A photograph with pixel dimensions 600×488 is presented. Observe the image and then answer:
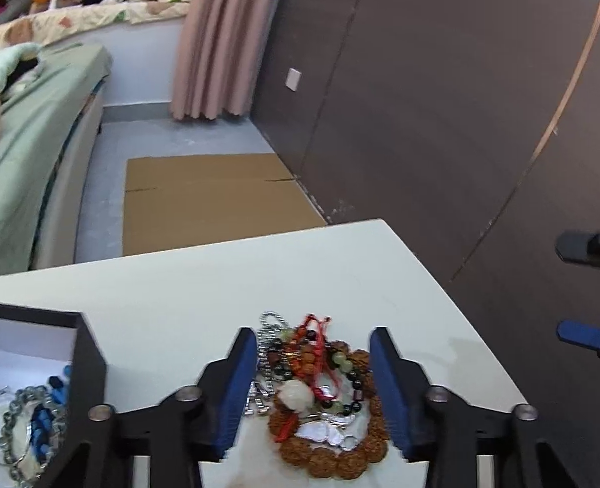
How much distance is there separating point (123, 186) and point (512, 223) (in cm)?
116.2

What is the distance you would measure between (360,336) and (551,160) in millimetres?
502

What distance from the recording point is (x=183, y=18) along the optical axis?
3.648 feet

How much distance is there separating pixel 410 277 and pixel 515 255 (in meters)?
0.38

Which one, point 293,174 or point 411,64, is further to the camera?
point 293,174

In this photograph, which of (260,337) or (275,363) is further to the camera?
(260,337)

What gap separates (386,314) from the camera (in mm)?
250

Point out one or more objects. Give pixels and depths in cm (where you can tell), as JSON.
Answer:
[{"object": "dark wardrobe wall", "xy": [458, 83], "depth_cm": 55.2}, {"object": "white table", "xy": [189, 277], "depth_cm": 23.0}, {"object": "black box", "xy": [14, 398]}]

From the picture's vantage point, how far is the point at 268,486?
133 millimetres

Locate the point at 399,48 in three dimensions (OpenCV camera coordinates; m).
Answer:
(0.261, -0.533, 0.678)

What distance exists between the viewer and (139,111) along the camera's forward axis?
1342 mm

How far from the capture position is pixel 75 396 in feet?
0.32

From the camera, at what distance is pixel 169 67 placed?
1268 millimetres

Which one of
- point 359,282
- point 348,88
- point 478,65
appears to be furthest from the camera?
point 348,88

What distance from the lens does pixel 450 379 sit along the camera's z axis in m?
0.21

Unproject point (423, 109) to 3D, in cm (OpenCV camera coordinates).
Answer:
(29.6, -33.1, 65.6)

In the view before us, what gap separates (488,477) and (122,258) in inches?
13.32

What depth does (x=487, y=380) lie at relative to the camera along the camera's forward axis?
0.702 feet
